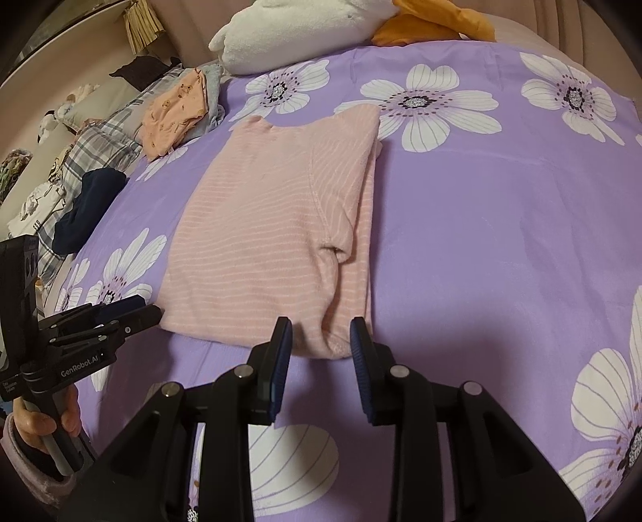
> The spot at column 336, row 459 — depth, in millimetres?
101 millimetres
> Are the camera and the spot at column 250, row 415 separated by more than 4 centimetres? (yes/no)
yes
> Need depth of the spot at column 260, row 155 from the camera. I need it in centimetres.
23.1 centimetres
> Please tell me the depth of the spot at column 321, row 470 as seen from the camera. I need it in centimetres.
9.9 centimetres
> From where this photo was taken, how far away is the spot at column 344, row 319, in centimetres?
13.3 centimetres
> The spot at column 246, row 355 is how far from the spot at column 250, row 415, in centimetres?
9.0 centimetres
